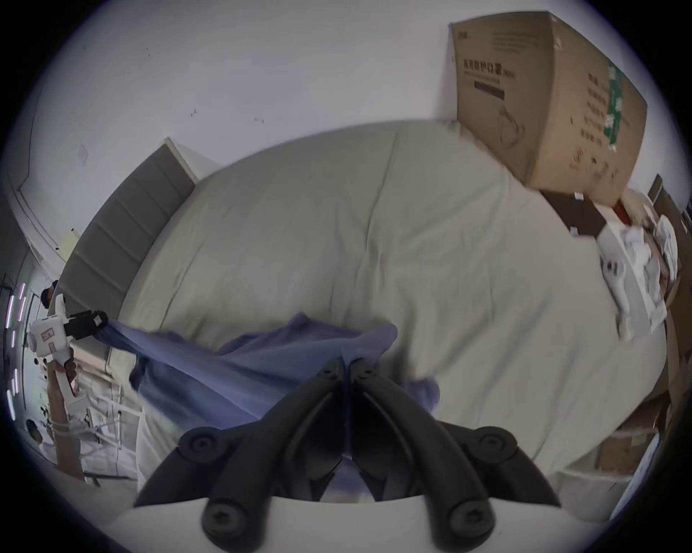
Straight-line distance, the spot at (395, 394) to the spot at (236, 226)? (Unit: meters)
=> 0.575 m
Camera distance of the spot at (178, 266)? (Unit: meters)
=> 0.498 m
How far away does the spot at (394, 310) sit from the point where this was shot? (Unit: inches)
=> 11.2 in
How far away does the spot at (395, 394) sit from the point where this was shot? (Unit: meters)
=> 0.071 m
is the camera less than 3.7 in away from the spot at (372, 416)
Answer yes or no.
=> yes
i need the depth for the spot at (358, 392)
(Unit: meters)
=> 0.080 m
